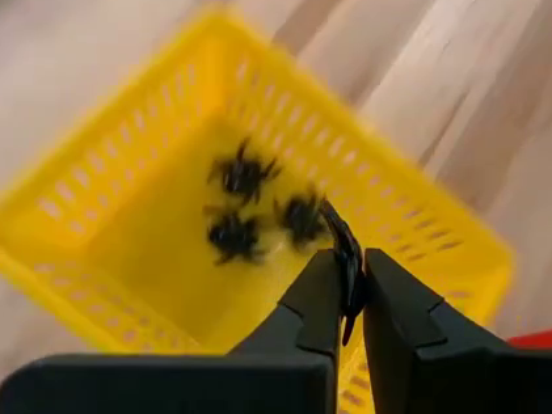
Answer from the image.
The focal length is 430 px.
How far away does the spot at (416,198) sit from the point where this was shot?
16.3 centimetres
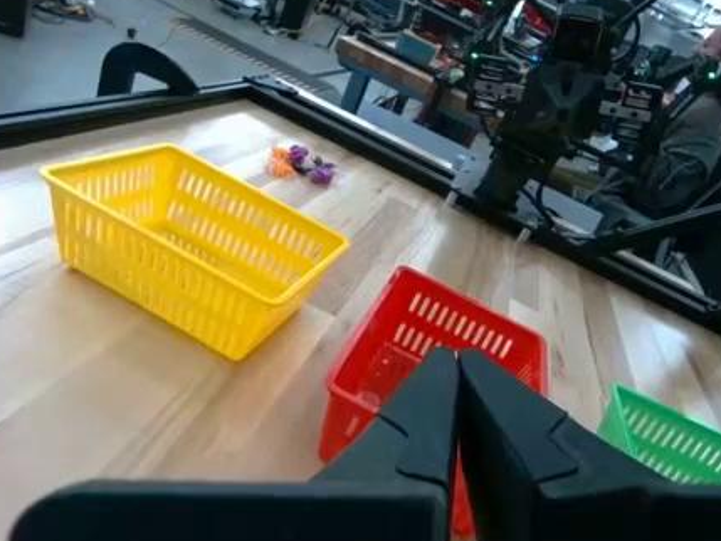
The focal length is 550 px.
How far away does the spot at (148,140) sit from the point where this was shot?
52.9 centimetres
